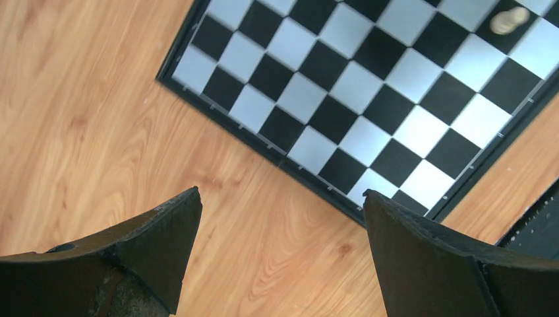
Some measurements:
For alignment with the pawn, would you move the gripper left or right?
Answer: right
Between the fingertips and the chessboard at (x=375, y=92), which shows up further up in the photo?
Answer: the chessboard at (x=375, y=92)
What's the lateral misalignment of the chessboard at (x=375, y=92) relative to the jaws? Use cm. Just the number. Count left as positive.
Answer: -8.4
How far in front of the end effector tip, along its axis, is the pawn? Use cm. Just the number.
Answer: 14.6
